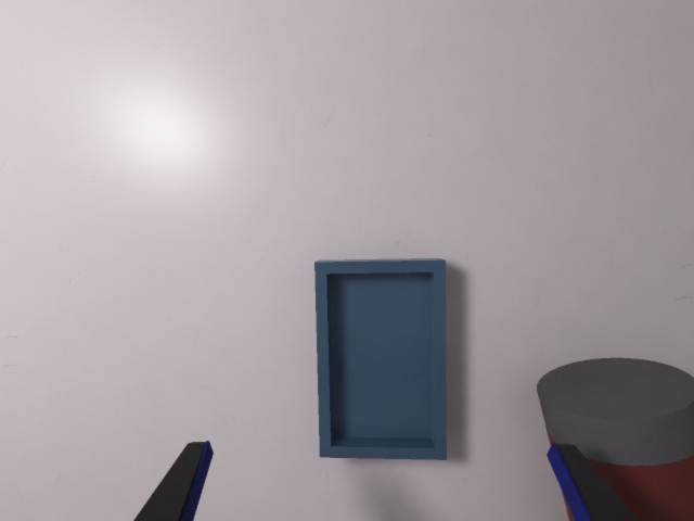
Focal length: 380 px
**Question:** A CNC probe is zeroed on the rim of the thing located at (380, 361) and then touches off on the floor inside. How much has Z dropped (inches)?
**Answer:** 0.3

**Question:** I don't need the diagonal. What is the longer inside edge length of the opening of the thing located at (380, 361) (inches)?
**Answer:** 2.9

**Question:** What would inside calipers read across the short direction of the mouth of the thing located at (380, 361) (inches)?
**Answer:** 1.7

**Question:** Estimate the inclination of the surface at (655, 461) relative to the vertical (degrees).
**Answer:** 82

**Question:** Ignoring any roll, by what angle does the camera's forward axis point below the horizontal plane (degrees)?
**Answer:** 84

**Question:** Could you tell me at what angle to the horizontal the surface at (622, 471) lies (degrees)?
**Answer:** 30

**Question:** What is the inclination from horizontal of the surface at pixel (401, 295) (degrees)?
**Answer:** 0

